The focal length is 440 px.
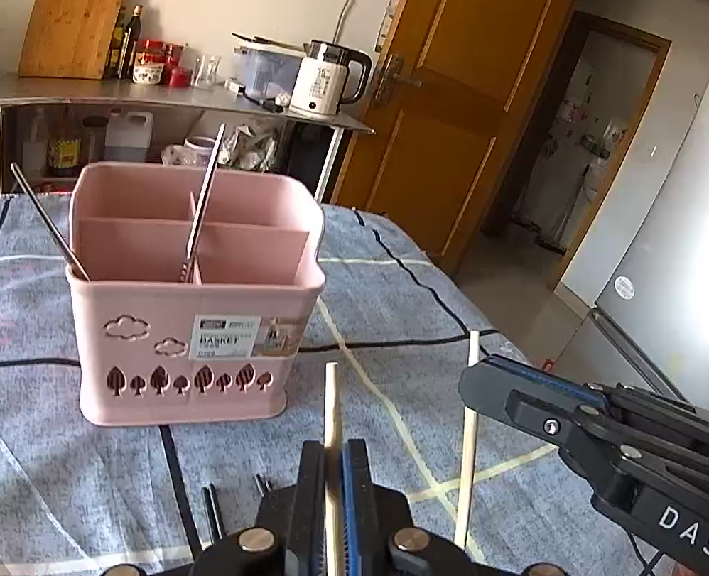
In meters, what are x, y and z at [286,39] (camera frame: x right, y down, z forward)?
(-0.239, -0.949, 1.452)

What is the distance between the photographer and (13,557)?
140mm

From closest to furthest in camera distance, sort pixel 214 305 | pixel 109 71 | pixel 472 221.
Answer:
pixel 214 305 → pixel 109 71 → pixel 472 221

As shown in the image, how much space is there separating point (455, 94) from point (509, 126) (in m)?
0.365

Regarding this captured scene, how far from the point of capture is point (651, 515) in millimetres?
79

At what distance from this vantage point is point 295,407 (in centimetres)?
30.8

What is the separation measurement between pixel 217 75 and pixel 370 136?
1.954 feet

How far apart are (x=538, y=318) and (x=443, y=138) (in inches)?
51.04

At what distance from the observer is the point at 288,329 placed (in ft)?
0.847

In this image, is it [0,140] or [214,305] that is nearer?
[214,305]

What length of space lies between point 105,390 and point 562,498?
358 mm

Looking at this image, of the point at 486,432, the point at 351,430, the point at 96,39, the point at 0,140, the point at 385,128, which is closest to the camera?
the point at 351,430

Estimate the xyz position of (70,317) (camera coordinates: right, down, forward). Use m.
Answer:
(-0.226, 0.017, 0.297)

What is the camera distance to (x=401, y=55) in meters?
1.335

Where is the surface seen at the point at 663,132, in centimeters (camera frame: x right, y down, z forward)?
(192.6, -103.3, 210.7)

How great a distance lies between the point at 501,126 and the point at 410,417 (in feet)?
5.613

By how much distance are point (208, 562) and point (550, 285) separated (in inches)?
126.18

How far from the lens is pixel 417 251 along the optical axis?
63.7 cm

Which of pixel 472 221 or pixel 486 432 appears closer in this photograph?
pixel 486 432

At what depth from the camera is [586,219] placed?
8.684 ft

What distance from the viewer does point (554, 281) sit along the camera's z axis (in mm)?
2893

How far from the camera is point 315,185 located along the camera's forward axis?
4.918ft

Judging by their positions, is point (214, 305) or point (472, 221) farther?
point (472, 221)
